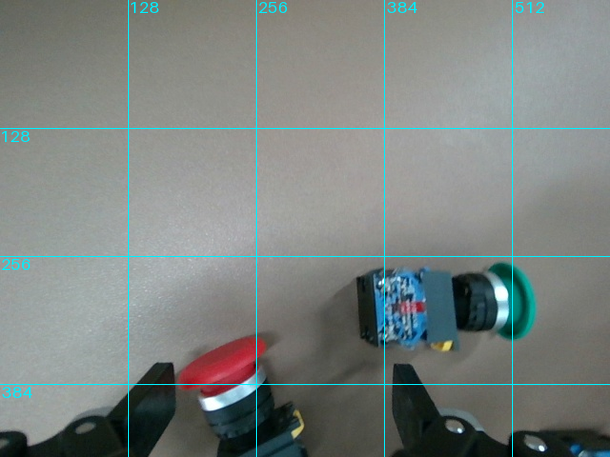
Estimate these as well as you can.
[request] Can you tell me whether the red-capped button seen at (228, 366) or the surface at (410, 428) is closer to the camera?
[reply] Between the red-capped button seen at (228, 366) and the surface at (410, 428), the lens is nearest to the surface at (410, 428).
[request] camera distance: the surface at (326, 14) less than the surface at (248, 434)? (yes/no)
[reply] no
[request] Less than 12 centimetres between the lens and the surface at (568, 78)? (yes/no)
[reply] no
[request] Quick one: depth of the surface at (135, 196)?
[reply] The distance between the lens and the surface at (135, 196) is 18 centimetres.
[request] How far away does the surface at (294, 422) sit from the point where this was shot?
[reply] Along the camera's viewing axis, the surface at (294, 422) is 16 centimetres out.
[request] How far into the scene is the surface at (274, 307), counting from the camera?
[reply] The camera is separated from the surface at (274, 307) by 19 centimetres.
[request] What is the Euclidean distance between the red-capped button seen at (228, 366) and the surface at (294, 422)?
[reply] The red-capped button seen at (228, 366) and the surface at (294, 422) are 4 centimetres apart.
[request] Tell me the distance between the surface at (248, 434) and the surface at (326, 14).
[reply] Measured in 3D, the distance from the surface at (248, 434) to the surface at (326, 14) is 23 centimetres.
